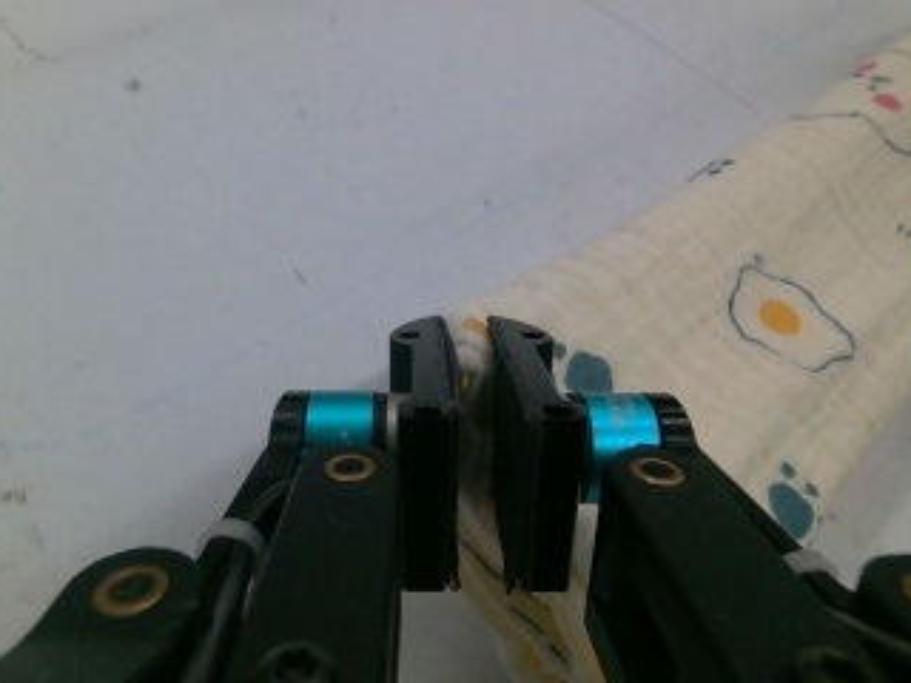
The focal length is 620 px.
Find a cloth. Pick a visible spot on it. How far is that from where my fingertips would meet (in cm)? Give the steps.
Where the fingertips would meet: at (457, 382), depth ≈ 11.4 cm
Cloth: at (775, 300), depth ≈ 14.8 cm
Ahead = object depth - fingertip depth = 14.8 - 11.4 = 3.4 cm
Right of the fingertips ≈ 8.0 cm
Down from the fingertips ≈ -1.8 cm
Distance = √(ahead² + right² + down²) = √(3.4² + 8.0² + (-1.8)²) = 8.9 cm
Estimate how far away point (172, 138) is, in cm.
19.9
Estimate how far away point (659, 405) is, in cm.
8.3
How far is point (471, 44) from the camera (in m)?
0.248
